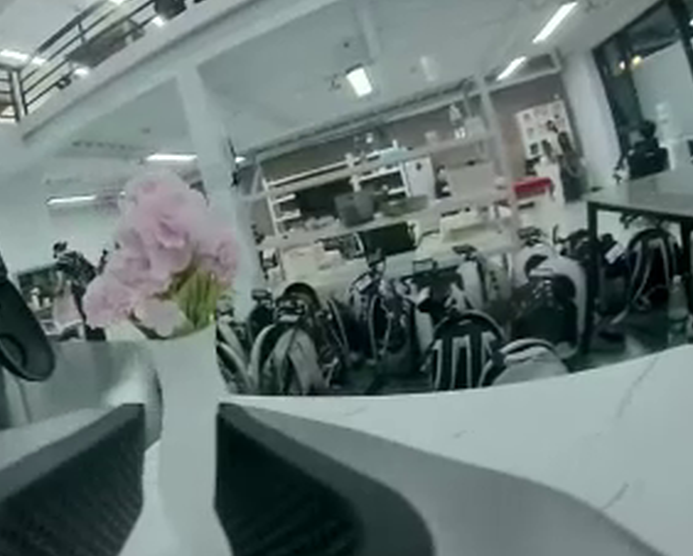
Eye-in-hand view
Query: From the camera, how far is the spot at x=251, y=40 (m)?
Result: Depth: 2.51 m.
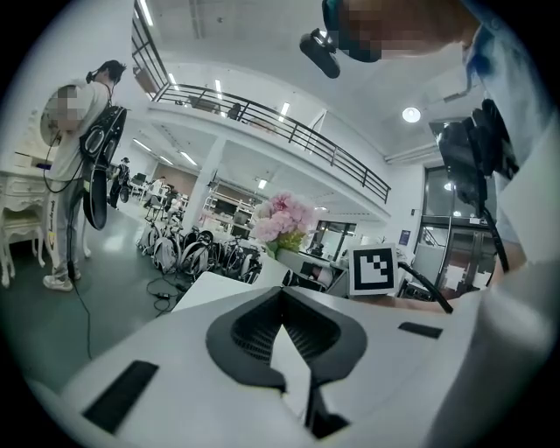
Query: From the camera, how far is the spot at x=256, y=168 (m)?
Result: Depth: 3.74 m.
